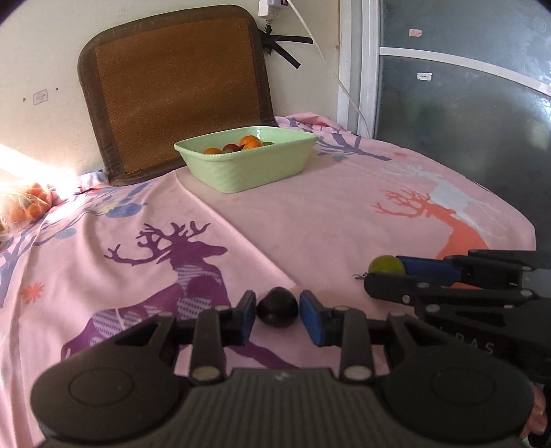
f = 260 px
[request] Not the pixel distance, the real one: how far is the light green bowl near (248, 165) from the dark purple tomato near (277, 307)?
[A] 19.3cm [B] 31.3cm
[reply] [A] 19.3cm
[request] With the gripper opened to 1cm, will the dark purple tomato near (277, 307) fit between the fingers?
[A] Yes [B] No
[reply] [B] No
[request] From where this photo was taken, how far away is the light green bowl near (248, 165)?
[A] 3.2cm [B] 28.7cm [C] 6.6cm [D] 13.8cm
[reply] [B] 28.7cm
[request] How far does the camera sit from the dark purple tomato near (277, 307)?
[A] 44.9cm [B] 30.6cm [C] 14.2cm [D] 20.8cm
[reply] [C] 14.2cm
